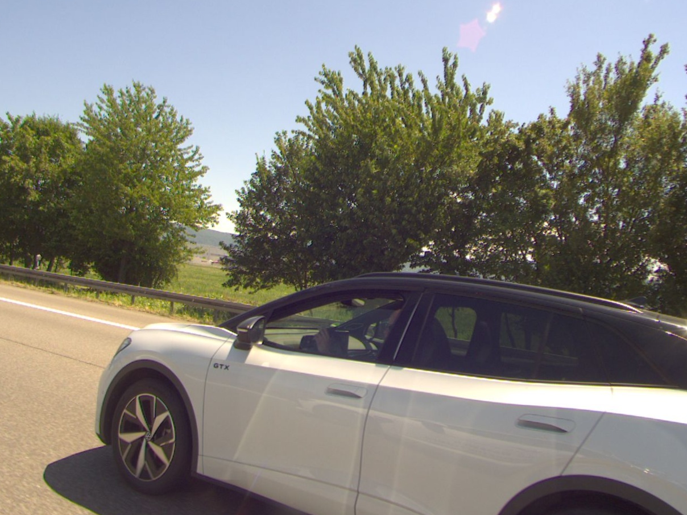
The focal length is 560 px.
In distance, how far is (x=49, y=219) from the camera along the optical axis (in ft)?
99.4

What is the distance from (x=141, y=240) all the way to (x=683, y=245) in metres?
22.5

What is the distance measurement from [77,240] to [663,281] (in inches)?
1070

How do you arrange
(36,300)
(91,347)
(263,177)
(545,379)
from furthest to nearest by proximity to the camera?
(263,177) > (36,300) > (91,347) > (545,379)

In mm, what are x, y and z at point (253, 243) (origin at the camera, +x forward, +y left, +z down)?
(22345, 3545, -514)

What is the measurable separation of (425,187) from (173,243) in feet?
46.1

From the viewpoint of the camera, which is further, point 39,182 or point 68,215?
point 39,182

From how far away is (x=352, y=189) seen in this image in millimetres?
19284

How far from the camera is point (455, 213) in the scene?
1721 centimetres

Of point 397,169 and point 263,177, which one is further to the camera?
point 263,177

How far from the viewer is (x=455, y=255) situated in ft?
63.8

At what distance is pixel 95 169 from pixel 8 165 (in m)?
5.17

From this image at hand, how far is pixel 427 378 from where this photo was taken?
9.14 ft

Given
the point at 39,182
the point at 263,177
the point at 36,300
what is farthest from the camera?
the point at 39,182

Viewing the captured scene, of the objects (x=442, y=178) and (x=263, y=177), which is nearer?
(x=442, y=178)

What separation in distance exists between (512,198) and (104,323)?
12.1 m

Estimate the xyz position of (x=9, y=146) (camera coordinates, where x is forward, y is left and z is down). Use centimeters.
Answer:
(3201, 1882, -601)

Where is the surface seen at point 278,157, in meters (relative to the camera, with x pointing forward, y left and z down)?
(23.00, 2.61, -3.88)

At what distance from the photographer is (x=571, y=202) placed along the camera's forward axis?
14.9 metres

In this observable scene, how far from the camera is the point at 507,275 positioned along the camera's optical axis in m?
16.9

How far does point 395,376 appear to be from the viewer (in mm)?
2875

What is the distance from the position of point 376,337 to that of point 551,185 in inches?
621

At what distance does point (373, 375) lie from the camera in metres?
2.79
